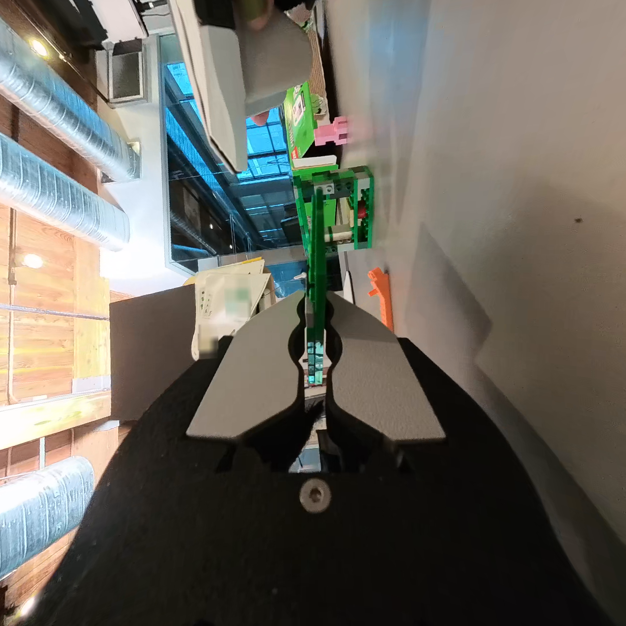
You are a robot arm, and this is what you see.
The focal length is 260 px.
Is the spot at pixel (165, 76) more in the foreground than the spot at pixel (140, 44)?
no
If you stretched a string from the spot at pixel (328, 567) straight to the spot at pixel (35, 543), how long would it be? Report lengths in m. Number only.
2.54
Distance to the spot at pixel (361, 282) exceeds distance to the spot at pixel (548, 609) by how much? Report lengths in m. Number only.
0.30
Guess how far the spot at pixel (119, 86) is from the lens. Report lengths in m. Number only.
3.08
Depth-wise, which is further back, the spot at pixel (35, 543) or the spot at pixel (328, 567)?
spot at pixel (35, 543)
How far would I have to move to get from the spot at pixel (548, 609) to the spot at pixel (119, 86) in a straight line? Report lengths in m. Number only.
4.68
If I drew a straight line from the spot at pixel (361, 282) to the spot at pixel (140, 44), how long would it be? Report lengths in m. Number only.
2.13
